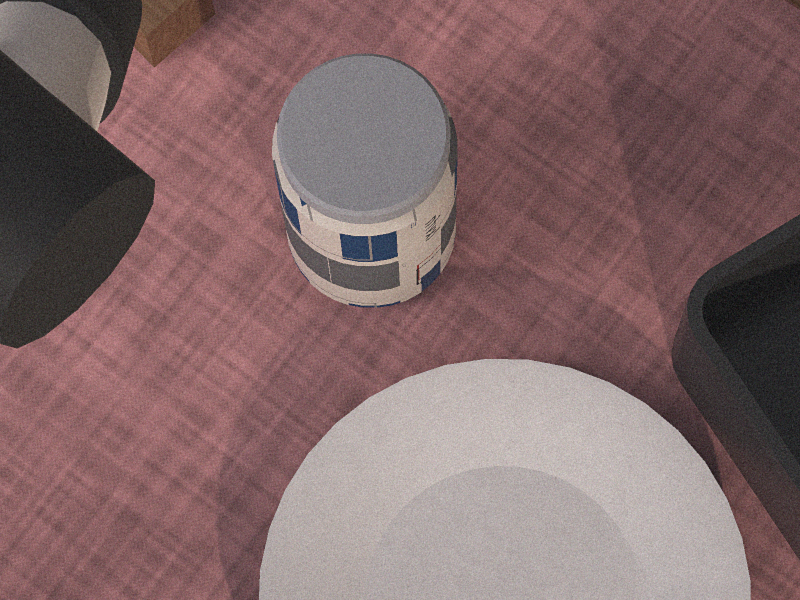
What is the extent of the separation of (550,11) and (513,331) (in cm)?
17.3

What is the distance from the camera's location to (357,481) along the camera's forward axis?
1.204 meters

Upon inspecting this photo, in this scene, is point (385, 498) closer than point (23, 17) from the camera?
No

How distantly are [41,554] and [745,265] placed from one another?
1.205 ft

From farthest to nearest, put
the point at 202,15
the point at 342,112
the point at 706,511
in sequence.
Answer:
the point at 202,15 > the point at 706,511 > the point at 342,112

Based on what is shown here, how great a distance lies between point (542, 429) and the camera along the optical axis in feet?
3.975

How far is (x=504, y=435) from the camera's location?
1.213 metres

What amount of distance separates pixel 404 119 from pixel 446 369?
14.9cm

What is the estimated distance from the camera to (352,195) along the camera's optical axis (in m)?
1.107

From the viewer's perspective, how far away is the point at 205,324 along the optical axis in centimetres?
124.0

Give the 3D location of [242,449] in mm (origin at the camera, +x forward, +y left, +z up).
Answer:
(1222, 78, -74)

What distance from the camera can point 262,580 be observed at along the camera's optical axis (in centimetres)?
118.2

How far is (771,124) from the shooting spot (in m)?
1.265

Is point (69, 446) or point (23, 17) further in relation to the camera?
point (69, 446)

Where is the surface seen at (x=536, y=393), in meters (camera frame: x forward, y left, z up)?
(1.211, -0.067, -0.046)

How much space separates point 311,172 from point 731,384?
0.714 feet

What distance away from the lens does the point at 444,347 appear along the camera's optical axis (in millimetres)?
1235
